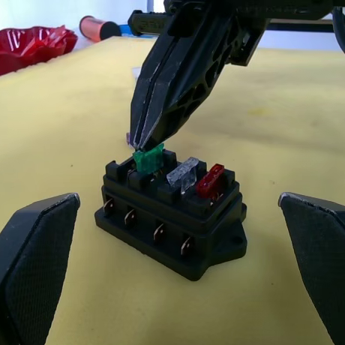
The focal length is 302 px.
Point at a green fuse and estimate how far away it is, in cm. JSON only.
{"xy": [149, 159], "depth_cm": 14.1}
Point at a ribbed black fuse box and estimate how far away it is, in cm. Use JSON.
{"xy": [171, 212], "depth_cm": 13.0}
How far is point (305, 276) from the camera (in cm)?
8.8
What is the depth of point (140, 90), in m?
0.138
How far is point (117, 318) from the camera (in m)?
0.115
